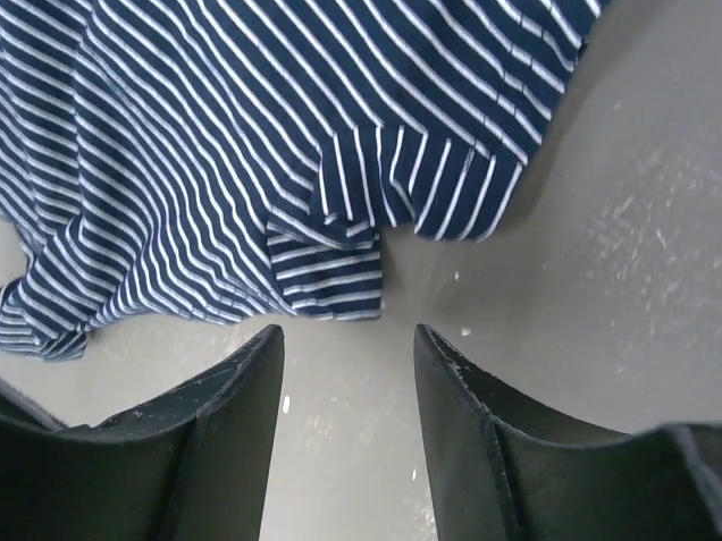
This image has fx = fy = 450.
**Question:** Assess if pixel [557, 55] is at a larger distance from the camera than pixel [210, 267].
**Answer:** No.

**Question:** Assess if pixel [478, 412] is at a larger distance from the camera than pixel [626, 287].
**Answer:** No.

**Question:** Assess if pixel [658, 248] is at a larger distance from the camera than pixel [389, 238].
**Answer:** No.

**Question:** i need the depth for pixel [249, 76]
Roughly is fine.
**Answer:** ~14 cm.

